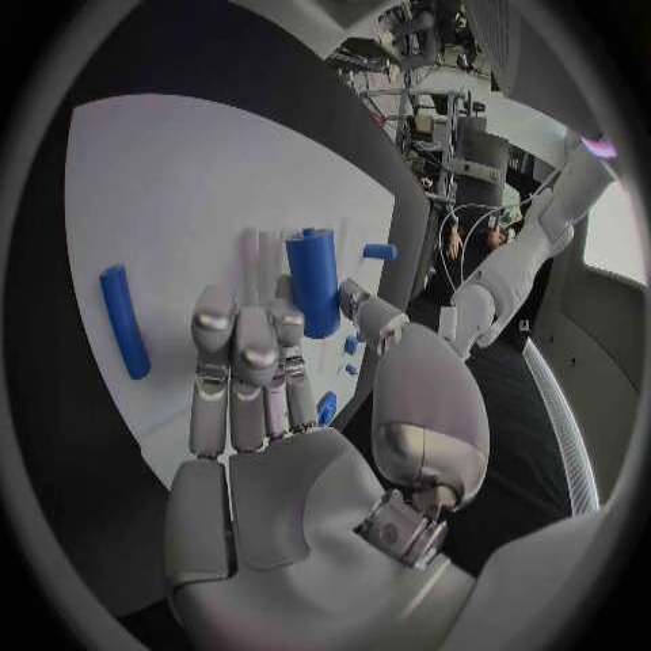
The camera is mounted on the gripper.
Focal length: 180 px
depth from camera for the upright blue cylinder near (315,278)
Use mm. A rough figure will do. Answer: From where the picture was taken, the upright blue cylinder near (315,278) is about 117 mm away.
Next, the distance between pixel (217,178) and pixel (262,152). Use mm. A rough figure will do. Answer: The segment joining pixel (217,178) and pixel (262,152) has a length of 36 mm.
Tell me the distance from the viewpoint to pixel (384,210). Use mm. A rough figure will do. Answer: From the viewpoint of this photo, pixel (384,210) is 266 mm away.
